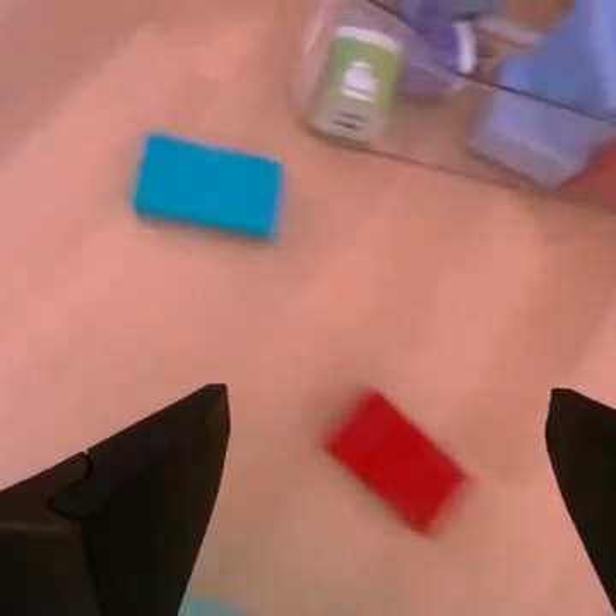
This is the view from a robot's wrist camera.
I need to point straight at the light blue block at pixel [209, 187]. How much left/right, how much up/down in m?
Left by 0.067 metres and up by 0.024 metres.

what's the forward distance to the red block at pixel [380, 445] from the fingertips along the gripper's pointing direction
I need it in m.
0.114 metres.

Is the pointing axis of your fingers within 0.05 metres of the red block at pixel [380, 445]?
No.

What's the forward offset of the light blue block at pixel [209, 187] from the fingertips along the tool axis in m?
0.158 metres.

